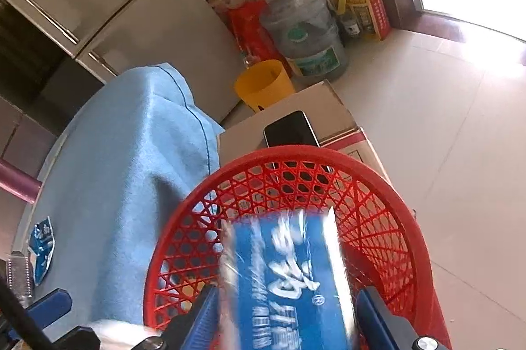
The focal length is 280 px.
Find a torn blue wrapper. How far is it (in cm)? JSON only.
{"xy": [289, 334], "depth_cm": 8.7}
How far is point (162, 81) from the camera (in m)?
0.352
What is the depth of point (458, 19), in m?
0.854
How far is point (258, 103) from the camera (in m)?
0.855
